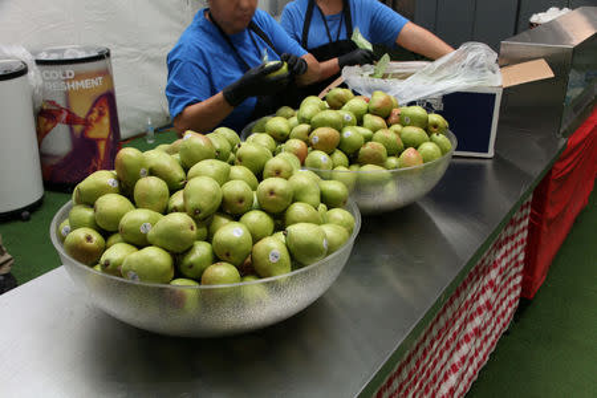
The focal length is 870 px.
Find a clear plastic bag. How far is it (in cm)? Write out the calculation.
Location: (430, 74)
Endpoints: (348, 85), (498, 66)
Span in the image = √((498 − 348)² + (85 − 66)²) = 151 px
True span ≈ 39.8 cm
Depth = focal length × true span ÷ span in the image = 870 × 39.8 ÷ 151 = 229.3 cm
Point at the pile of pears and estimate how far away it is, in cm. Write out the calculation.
Location: (206, 212)
Endpoints: (60, 226), (346, 210)
Span in the image = √((346 − 60)² + (226 − 210)²) = 286 px
True span ≈ 51.1 cm
Depth = focal length × true span ÷ span in the image = 870 × 51.1 ÷ 286 = 155.4 cm
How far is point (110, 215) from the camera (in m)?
1.535
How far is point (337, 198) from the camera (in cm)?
168.7
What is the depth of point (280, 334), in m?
1.571
